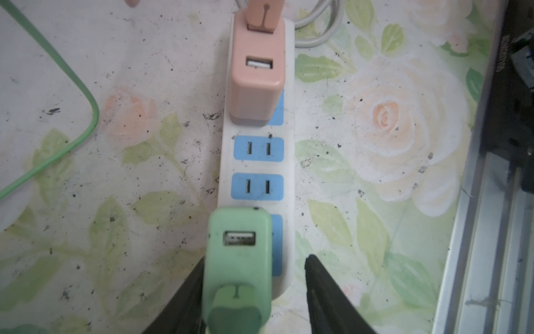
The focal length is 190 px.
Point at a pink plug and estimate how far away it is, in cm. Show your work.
Pixel: (258, 46)
Opposite edges: (231, 60), (285, 64)
Apparent size = √((285 - 231)² + (64 - 60)²) = 54 px
Real size ≈ 2.5 cm
Distance = focal length · real size / apparent size = 190 · 2.5 / 54 = 8.8 cm
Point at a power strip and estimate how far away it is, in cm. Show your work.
Pixel: (256, 174)
Opposite edges: (220, 159), (294, 159)
Apparent size = 294 - 220 = 74 px
Real size ≈ 4.4 cm
Distance = focal length · real size / apparent size = 190 · 4.4 / 74 = 11.3 cm
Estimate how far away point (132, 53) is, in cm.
16.5
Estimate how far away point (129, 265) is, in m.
0.134
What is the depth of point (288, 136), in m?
0.118
